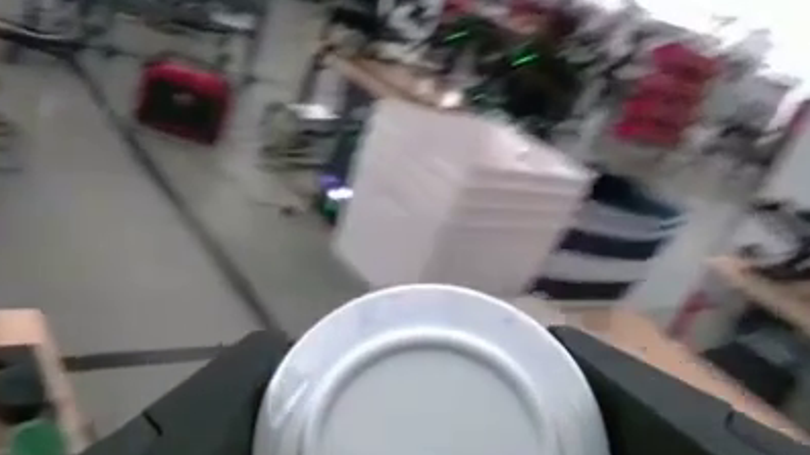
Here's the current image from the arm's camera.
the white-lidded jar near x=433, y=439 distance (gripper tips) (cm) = 3.0
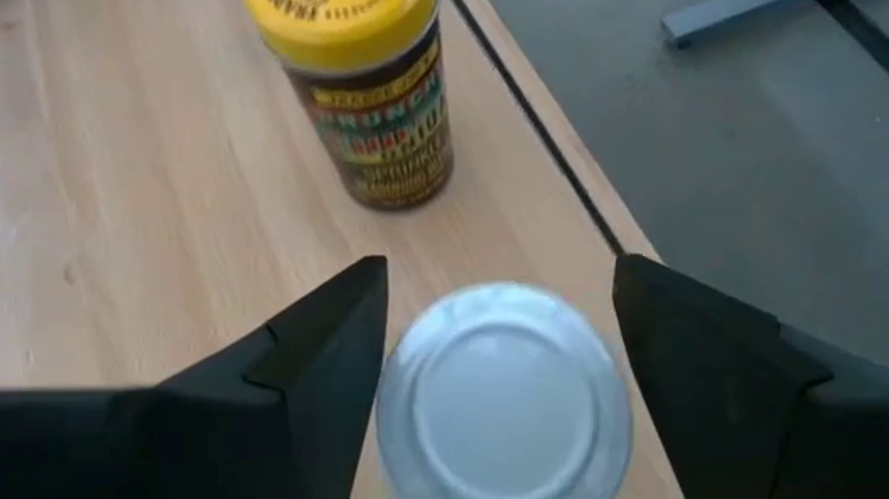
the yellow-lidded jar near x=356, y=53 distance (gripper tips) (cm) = 6.7
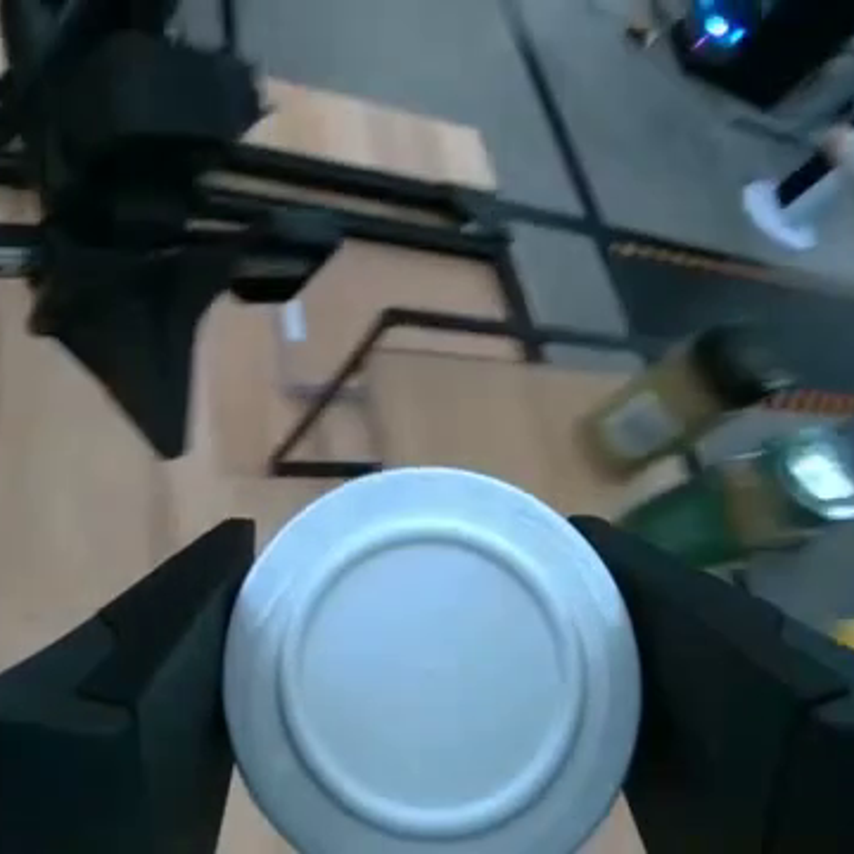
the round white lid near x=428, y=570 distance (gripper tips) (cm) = 2.8
